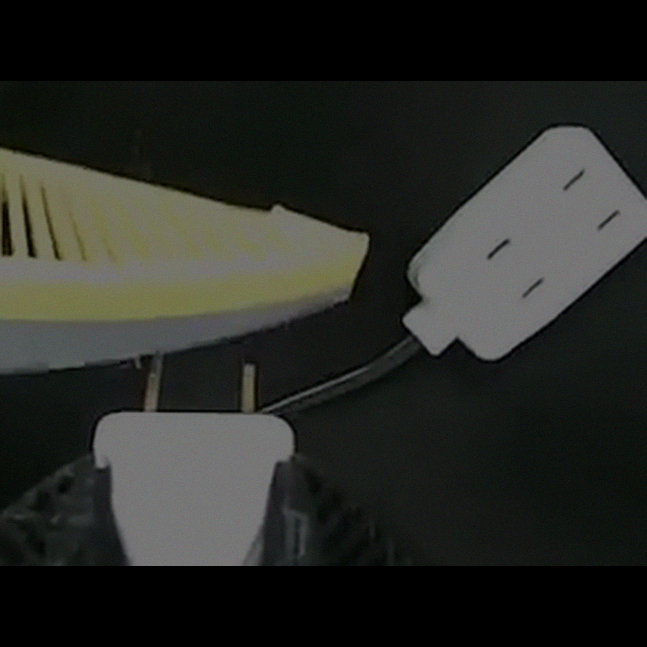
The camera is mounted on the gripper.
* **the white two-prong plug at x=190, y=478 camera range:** 13.0 centimetres
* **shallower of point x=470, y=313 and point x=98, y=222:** Point x=98, y=222
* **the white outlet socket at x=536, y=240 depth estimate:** 22.8 centimetres
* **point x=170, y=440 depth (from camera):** 13.3 centimetres
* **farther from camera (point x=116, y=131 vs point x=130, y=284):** Point x=116, y=131
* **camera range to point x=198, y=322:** 14.0 centimetres
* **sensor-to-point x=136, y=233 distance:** 13.8 centimetres
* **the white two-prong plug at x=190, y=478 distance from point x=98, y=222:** 3.7 centimetres
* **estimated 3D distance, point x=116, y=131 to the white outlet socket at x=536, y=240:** 9.9 centimetres
